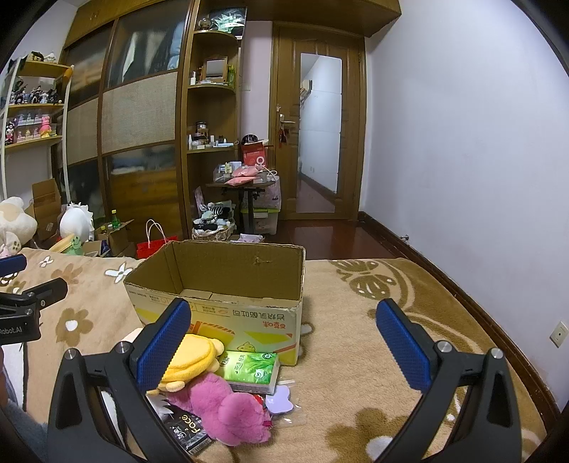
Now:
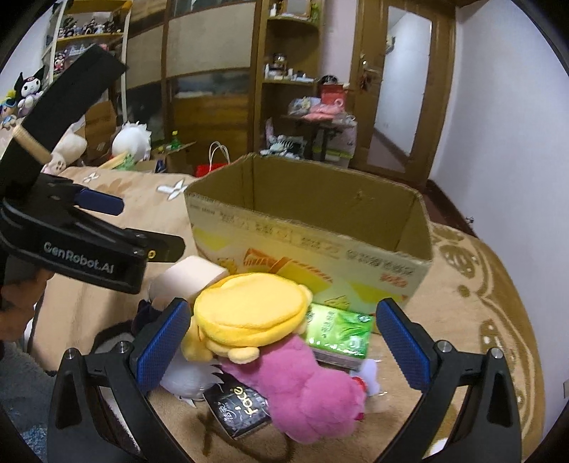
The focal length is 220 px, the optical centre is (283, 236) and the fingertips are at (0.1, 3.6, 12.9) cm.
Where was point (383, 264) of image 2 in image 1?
[260, 315]
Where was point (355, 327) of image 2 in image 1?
[260, 363]
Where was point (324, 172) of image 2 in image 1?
[226, 248]
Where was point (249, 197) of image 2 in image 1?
[175, 275]
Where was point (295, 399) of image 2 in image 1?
[215, 414]
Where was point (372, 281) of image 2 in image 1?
[259, 328]
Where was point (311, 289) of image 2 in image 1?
[222, 341]
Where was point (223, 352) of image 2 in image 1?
[163, 387]
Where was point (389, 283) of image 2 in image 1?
[273, 327]
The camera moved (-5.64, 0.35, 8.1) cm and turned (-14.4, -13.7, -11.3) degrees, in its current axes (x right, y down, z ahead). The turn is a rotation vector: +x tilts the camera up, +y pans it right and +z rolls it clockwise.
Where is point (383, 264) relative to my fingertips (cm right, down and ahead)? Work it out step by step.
Same point in image 1: (260, 315)
Lens distortion: too large to triangulate
Depth ≈ 15.5 cm
Right of the camera ≈ 7.6 cm
Down from the camera ≈ 2.1 cm
From the fingertips = (right, down, depth) - fingertips = (7.6, 2.1, 15.5) - (0.1, 3.6, 12.9) = (7.5, -1.5, 2.6) cm
Between the fingers? no
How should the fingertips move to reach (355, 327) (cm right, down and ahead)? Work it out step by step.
Same point in image 1: (260, 363)
Lens distortion: too large to triangulate
Depth ≈ 17.6 cm
Right of the camera ≈ 6.4 cm
Down from the camera ≈ 8.1 cm
From the fingertips = (right, down, depth) - fingertips = (6.4, 8.1, 17.6) - (0.1, 3.6, 12.9) = (6.3, 4.5, 4.7) cm
Between the fingers? no
